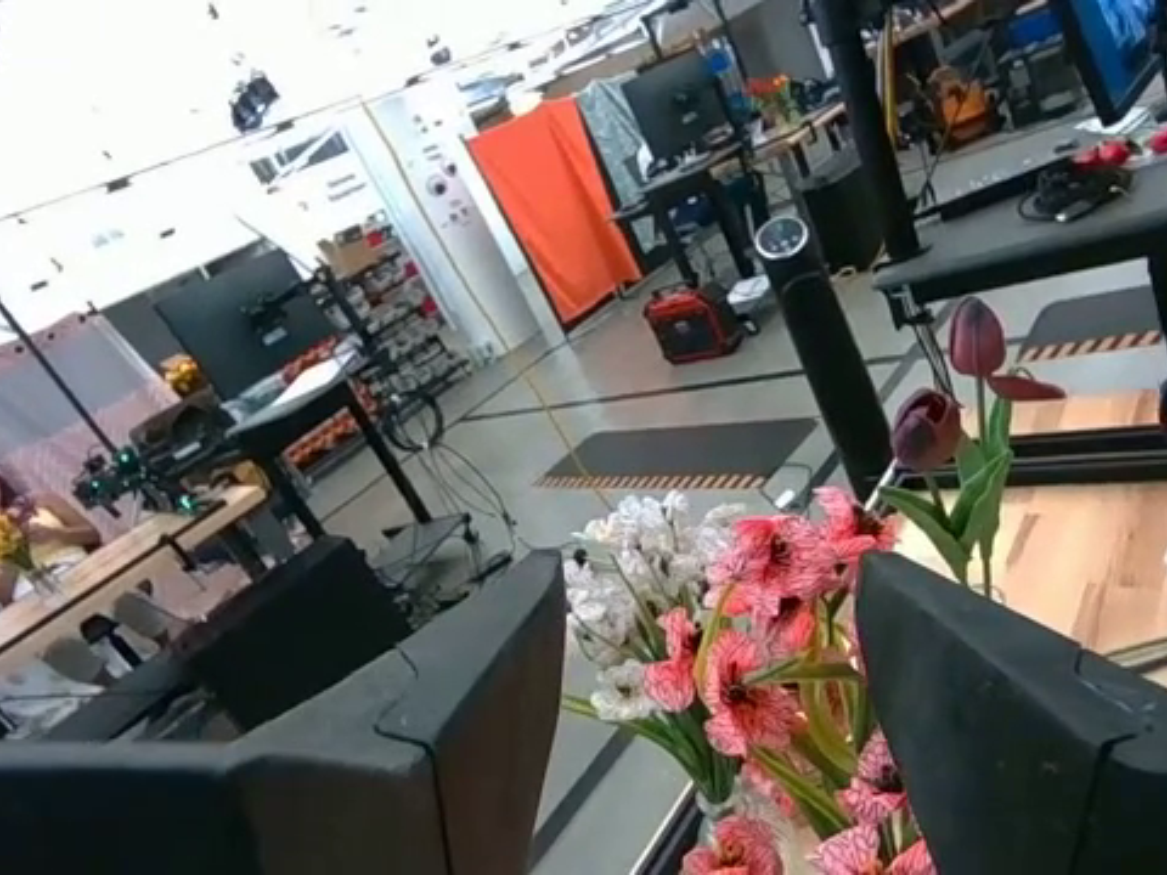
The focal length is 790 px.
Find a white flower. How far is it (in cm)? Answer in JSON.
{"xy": [621, 701], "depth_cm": 42.3}
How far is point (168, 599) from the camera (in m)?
2.838
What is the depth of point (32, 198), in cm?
401.6
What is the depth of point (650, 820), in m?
1.789
